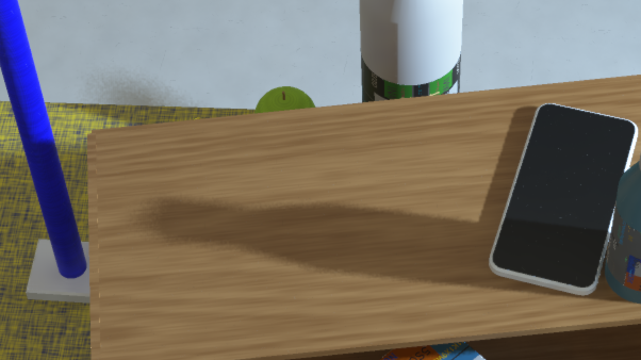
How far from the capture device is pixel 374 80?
149.3 centimetres

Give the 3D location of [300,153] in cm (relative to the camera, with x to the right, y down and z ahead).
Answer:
(-1.4, -1.9, 123.8)

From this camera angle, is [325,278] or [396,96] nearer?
[325,278]

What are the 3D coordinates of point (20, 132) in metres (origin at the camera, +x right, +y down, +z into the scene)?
(-0.242, -0.038, 1.376)

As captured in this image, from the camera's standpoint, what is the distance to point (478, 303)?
1.156 m

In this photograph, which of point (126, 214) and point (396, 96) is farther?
point (396, 96)

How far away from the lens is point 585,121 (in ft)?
4.052

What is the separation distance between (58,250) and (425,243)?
440 millimetres

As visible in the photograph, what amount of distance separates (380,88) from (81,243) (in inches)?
11.80

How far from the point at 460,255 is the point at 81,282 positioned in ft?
1.555

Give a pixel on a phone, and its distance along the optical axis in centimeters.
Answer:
(563, 199), 119.4 centimeters

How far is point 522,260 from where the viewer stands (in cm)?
116.5

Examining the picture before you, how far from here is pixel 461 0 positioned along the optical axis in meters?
1.436

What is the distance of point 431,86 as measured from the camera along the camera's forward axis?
1.483 meters

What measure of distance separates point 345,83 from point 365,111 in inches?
57.34

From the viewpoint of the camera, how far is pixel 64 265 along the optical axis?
4.993 feet

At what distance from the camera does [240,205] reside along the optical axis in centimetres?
121.3
